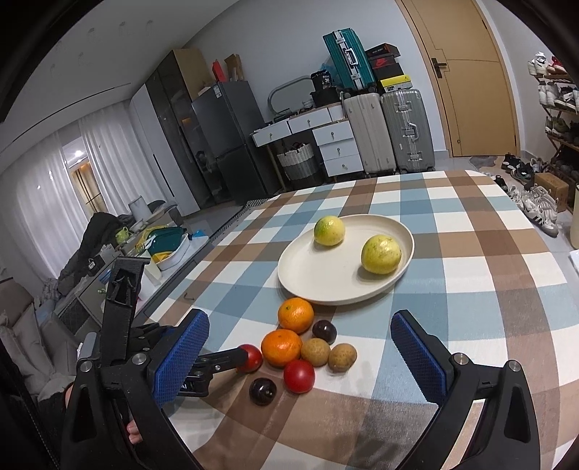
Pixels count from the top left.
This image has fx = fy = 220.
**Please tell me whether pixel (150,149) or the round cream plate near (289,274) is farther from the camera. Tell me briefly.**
Probably pixel (150,149).

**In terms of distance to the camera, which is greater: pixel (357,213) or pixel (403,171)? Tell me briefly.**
Farther: pixel (403,171)

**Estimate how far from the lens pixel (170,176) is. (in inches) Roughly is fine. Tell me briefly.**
Pixel (170,176) sits about 114in away.

